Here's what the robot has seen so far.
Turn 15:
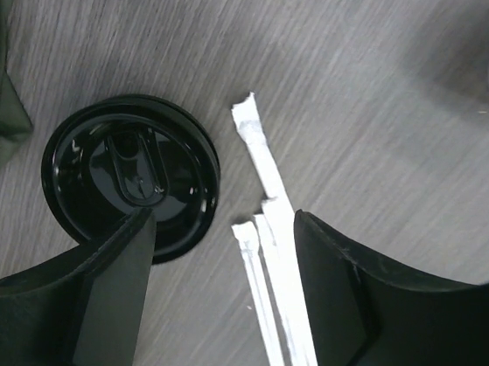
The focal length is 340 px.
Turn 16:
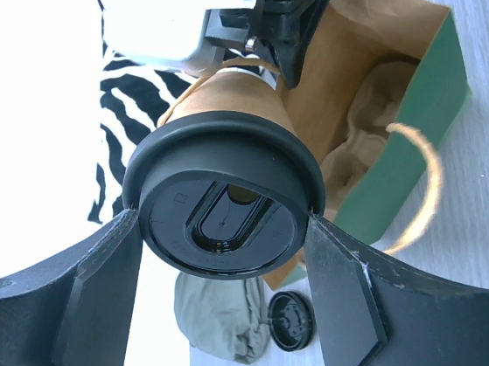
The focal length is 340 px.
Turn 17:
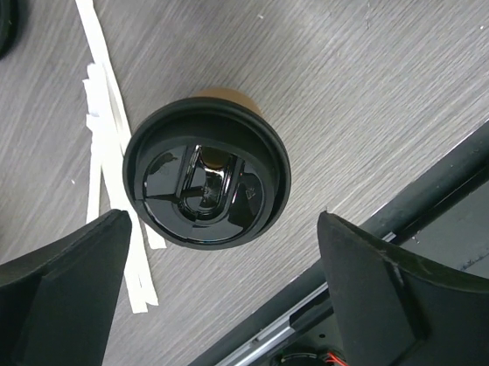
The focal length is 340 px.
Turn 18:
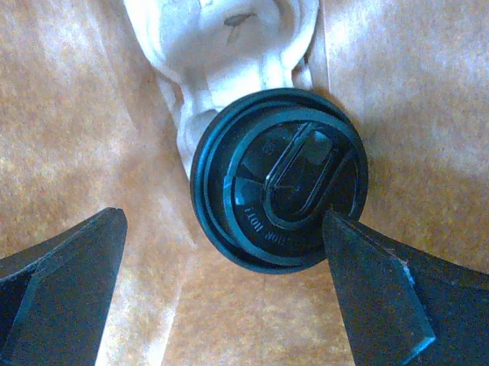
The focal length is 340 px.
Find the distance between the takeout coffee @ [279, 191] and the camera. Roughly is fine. The takeout coffee @ [279, 191] sits about 0.15 m away.
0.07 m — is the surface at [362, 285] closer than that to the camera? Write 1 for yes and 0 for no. 0
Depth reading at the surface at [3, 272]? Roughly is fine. Around 0.08 m.
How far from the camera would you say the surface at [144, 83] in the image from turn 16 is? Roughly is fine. 0.62 m or so.
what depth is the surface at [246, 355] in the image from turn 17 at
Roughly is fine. The camera is 0.40 m from the surface at [246, 355] in the image from turn 17.
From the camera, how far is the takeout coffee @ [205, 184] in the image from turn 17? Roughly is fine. 0.17 m, roughly.
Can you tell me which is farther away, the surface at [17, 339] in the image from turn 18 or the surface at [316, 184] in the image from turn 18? Farther: the surface at [316, 184] in the image from turn 18
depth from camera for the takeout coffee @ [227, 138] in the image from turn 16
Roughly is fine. I'd say 0.13 m.
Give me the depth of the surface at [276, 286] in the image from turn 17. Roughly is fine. Depth: 0.34 m.
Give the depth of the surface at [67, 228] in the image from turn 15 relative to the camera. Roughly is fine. Close to 0.18 m.
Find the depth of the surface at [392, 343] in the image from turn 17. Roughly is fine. Somewhere near 0.08 m.
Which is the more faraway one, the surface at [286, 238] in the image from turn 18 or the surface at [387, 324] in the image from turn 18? The surface at [286, 238] in the image from turn 18, I'd say.
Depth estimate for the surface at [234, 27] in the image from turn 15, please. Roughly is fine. Maybe 0.17 m.
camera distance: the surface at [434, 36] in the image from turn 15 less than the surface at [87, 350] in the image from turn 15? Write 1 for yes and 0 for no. 0
